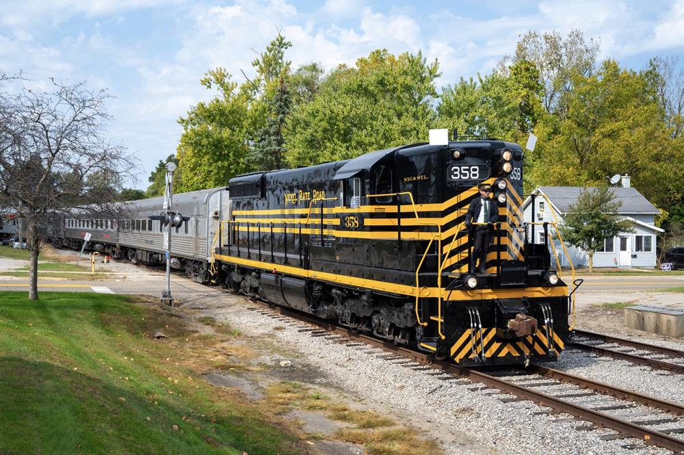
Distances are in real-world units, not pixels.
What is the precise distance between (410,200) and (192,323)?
8.08 m

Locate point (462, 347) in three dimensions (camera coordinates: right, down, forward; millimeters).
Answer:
(1990, 1973, 9906)

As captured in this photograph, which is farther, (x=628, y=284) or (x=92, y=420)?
(x=628, y=284)

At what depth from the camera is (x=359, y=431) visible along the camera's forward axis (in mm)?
7703

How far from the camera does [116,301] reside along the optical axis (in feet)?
58.7

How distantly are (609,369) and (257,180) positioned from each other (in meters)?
11.5

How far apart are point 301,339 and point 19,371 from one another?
6861mm

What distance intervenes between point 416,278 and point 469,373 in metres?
1.85

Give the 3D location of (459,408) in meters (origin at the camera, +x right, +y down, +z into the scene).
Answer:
(1.70, 2.60, 8.66)

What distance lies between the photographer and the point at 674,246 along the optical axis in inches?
1741

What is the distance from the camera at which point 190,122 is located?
43.9 meters

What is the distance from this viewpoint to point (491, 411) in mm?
8398

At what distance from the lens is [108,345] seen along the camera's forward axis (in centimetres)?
1173

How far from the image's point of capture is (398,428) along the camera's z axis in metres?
7.79

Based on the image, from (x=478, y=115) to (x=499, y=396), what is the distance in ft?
77.1

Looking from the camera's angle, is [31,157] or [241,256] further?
[241,256]

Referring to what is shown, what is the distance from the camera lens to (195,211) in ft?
79.1

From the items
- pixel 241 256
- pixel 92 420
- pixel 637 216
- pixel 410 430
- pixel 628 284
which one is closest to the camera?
pixel 92 420

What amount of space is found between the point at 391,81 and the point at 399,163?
2124 centimetres

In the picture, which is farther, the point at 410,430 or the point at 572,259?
the point at 572,259

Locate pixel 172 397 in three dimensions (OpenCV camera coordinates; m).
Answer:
(-2.40, 2.40, 8.48)

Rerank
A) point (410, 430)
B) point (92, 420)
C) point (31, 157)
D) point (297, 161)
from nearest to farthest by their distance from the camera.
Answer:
point (92, 420), point (410, 430), point (31, 157), point (297, 161)

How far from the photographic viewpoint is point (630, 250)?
1607 inches
